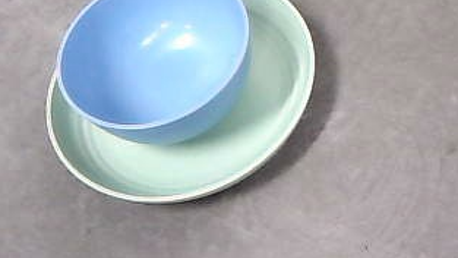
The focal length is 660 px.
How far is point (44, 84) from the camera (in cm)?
52.6
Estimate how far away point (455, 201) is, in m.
0.422
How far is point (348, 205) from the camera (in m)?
0.432
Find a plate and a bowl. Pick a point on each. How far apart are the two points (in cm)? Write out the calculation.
Plate: pixel (202, 166), depth ≈ 45.3 cm
Bowl: pixel (152, 56), depth ≈ 49.3 cm
Gap across the image ≈ 9.6 cm
Depth gap = 49.3 - 45.3 = 4.0 cm
Distance = √(gap across the image² + depth gap²) = √(9.6² + 4.0²) = 10.4 cm
